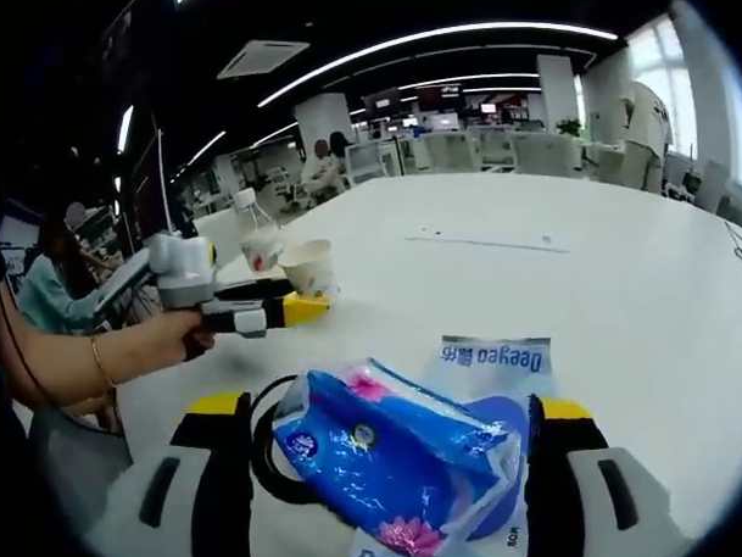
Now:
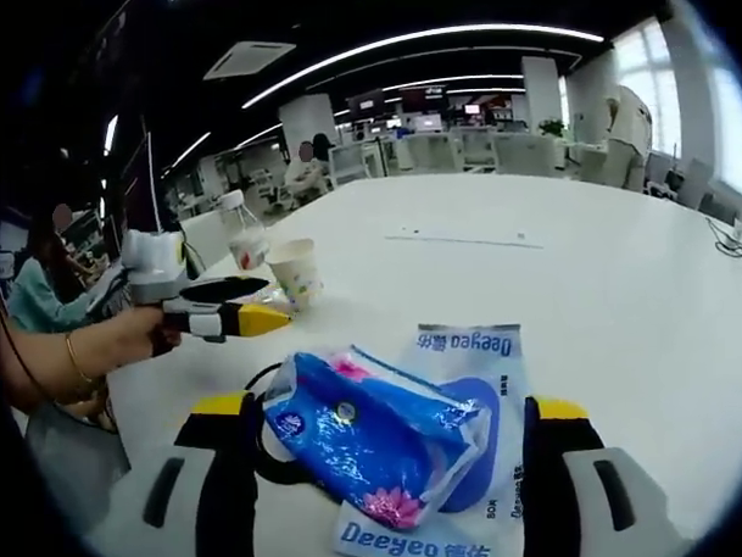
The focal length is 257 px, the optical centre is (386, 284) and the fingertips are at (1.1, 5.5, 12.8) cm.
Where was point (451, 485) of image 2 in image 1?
[476, 519]
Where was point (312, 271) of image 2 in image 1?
[328, 274]
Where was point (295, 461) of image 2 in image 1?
[306, 482]
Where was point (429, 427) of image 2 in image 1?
[454, 454]
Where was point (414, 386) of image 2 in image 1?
[437, 406]
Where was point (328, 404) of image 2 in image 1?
[344, 425]
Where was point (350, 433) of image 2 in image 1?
[367, 458]
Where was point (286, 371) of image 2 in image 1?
[299, 386]
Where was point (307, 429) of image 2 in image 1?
[320, 451]
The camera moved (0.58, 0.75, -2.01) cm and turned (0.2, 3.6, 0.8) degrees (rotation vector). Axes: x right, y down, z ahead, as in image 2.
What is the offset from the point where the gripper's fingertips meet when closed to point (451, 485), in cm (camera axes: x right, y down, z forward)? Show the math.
Match in image 1: (476, 519)
Lens distortion: too large to triangulate
Estimated depth ~ 10.3 cm
Right of the camera ~ 3.5 cm
Down from the camera ~ 10.8 cm
From the fingertips = (right, down, depth) - fingertips = (3.5, 10.8, 10.3) - (1.1, 5.5, 12.8) = (2.4, 5.3, -2.5) cm
Would closing now pinch that exact spot? no
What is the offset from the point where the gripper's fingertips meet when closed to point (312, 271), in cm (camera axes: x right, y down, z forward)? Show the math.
Match in image 1: (328, 274)
Lens distortion: small
Corrected for the turn = (328, 274) rotated by (-0.2, -3.6, -0.8) degrees = (311, 276)
Disparity in y = 276 - 271 = 5 px, too small to triangulate
Estimated depth ~ 32.2 cm
Right of the camera ~ -9.6 cm
Down from the camera ~ -1.8 cm
From the fingertips = (right, down, depth) - fingertips = (-9.6, -1.8, 32.2) - (1.1, 5.5, 12.8) = (-10.7, -7.3, 19.4) cm
Would closing now pinch that exact spot? no
